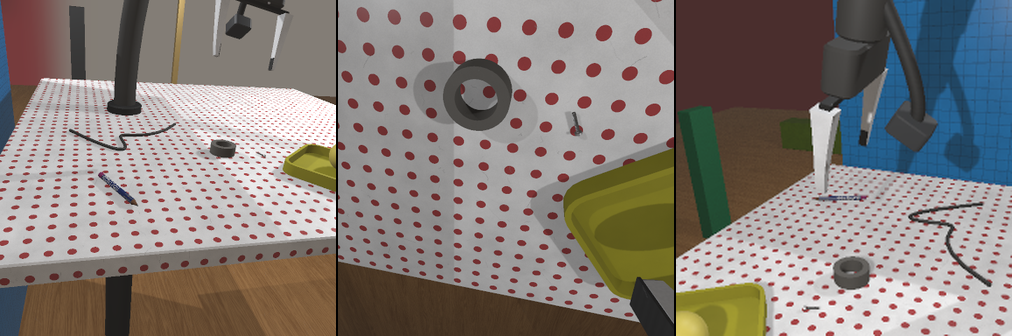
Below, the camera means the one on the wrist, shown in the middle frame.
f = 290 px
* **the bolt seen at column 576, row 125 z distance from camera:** 0.234 metres
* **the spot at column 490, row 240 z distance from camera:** 0.330 metres
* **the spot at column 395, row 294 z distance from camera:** 2.087 metres
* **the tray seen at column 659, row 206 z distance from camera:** 0.273 metres
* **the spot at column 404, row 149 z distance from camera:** 0.269 metres
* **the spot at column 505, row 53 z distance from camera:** 0.211 metres
